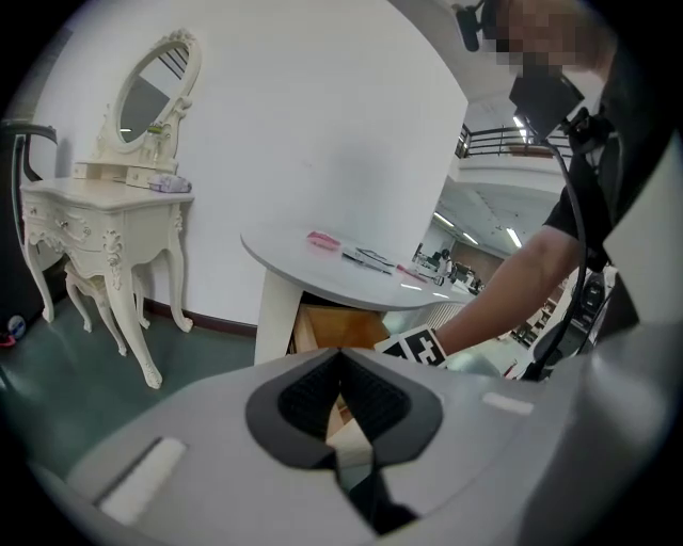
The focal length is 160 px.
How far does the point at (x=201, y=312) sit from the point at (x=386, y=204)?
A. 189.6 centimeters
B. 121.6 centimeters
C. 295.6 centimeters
B
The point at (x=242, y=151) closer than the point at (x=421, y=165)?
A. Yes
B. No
A
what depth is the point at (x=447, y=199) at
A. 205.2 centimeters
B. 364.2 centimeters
B
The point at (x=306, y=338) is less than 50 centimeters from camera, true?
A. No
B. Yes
B
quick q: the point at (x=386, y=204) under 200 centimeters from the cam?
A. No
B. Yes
B
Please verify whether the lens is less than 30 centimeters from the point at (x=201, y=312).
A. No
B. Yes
A
